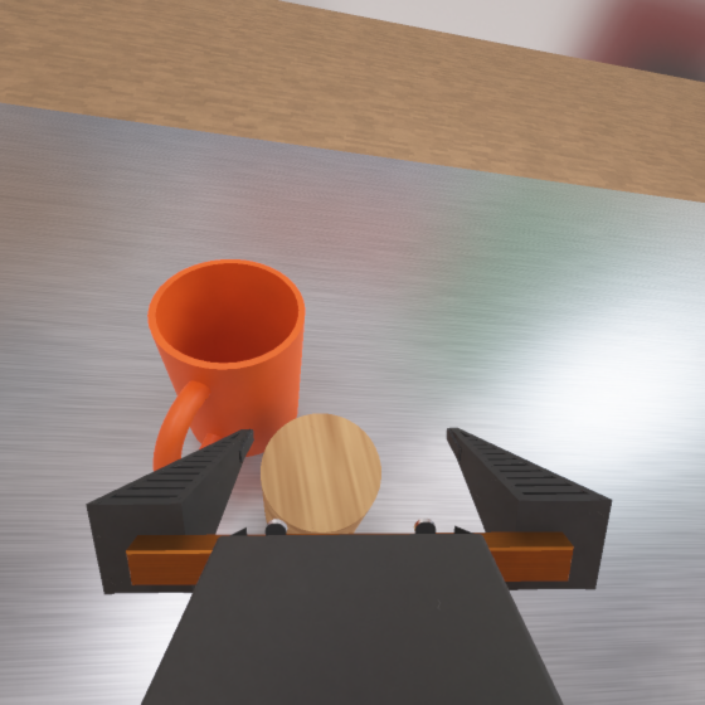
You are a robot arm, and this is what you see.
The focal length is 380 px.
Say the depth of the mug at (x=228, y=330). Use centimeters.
22.0 cm
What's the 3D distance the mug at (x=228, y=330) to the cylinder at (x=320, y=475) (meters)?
0.105 m
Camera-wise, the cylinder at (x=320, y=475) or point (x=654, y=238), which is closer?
The cylinder at (x=320, y=475)
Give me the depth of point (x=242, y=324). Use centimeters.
21.9 cm
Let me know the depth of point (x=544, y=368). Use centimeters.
29.4 cm
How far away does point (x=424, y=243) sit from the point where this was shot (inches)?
14.6 in
